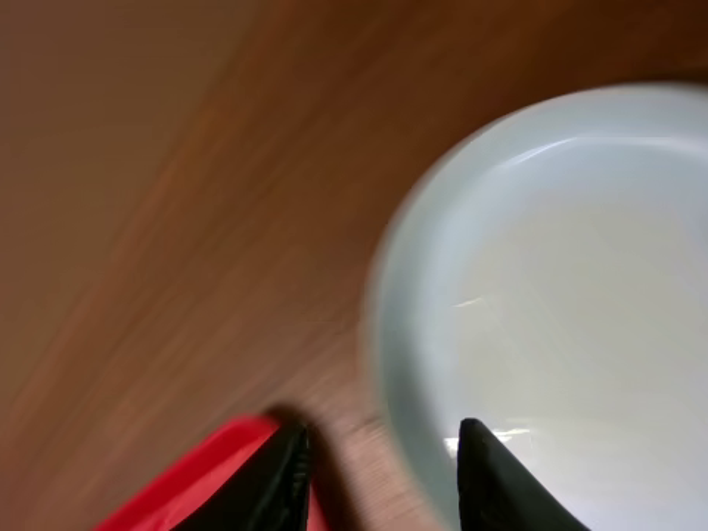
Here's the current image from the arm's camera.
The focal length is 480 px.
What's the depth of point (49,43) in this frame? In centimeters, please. 31.0 centimeters
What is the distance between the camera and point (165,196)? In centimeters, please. 41.6 centimeters
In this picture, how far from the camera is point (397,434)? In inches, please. 8.7 inches
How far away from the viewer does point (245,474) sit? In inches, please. 2.7 inches
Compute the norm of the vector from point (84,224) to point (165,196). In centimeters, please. 8.8 centimeters
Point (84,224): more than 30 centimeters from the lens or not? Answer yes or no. yes
